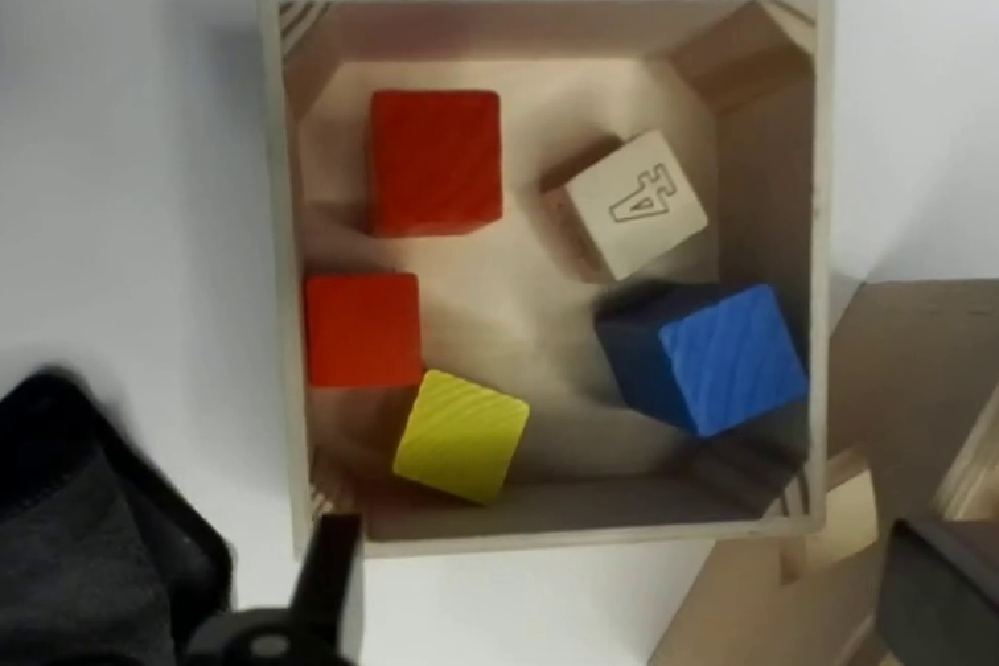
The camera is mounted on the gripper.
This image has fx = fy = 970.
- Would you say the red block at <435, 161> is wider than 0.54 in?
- Yes.
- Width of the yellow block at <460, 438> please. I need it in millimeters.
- Maybe 31 mm.
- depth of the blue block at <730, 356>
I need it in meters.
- Looks like 0.240 m.
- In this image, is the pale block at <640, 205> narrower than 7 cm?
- Yes.
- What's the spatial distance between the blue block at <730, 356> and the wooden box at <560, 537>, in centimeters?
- 6.2 cm
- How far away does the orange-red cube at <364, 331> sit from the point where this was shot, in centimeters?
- I'd estimate 25.4 cm.
